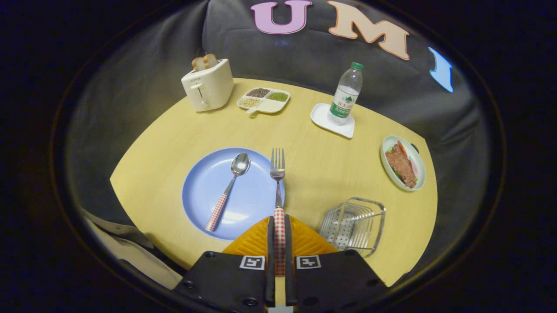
**Question:** I need to know which of pixel (175, 160) and the fork @ (277, 176) is farther from the camera. Answer in a sentence. If it isn't there, say "missing".
**Answer:** Pixel (175, 160) is the farther one.

**Question:** Find the toaster and give the pixel. If it isn't there, say "missing".
**Answer:** (208, 84)

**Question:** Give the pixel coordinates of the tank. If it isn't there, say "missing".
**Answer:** missing

**Question:** Give the pixel coordinates of the bottle. If it isn't there, say "missing".
**Answer:** (346, 93)

**Question:** At which pixel can you see the blue plate, and how far away, in millimeters? If it isn't there, say "missing".
**Answer:** (204, 191), 266 millimeters

**Question:** How far back from the lens is pixel (167, 151) (millimeters)? Tell me briefly.
**Answer:** 330 millimeters.

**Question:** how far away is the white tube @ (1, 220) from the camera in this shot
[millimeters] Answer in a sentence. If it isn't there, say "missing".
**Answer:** missing

